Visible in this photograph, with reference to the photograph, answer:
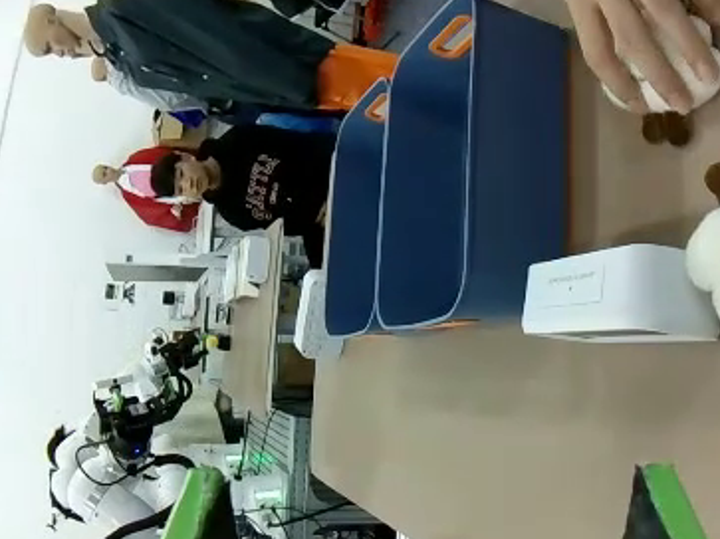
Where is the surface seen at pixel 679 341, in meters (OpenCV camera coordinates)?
(0.198, 0.045, 0.417)

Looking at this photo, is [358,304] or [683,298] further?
[358,304]

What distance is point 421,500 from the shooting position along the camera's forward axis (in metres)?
0.782

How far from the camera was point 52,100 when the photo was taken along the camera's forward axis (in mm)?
5385

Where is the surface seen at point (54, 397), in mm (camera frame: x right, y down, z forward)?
(-2361, 964, 5155)

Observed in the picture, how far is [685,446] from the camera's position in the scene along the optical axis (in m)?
0.398

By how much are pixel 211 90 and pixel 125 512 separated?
4.661 feet

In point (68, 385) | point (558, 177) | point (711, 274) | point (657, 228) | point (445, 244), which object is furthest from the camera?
point (68, 385)

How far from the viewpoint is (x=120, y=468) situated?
1211 millimetres

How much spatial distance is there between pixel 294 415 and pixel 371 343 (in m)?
1.268

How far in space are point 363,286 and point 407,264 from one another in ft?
0.570

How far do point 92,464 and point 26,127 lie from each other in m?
4.855

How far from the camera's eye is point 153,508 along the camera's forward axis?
1235 millimetres

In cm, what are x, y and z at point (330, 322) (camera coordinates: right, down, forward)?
(-3.6, 6.2, 85.6)

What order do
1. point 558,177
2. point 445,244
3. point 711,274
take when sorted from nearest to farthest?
point 711,274 → point 558,177 → point 445,244

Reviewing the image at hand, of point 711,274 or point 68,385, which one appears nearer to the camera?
point 711,274

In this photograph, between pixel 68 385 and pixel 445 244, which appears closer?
pixel 445 244

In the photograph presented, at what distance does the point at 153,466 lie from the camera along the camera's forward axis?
126.0cm

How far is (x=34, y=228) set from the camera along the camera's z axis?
206.32 inches

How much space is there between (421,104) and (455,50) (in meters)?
0.076

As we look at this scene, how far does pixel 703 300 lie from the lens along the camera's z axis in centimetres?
37.2

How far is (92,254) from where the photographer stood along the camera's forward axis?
17.639ft

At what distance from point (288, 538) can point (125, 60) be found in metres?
1.573
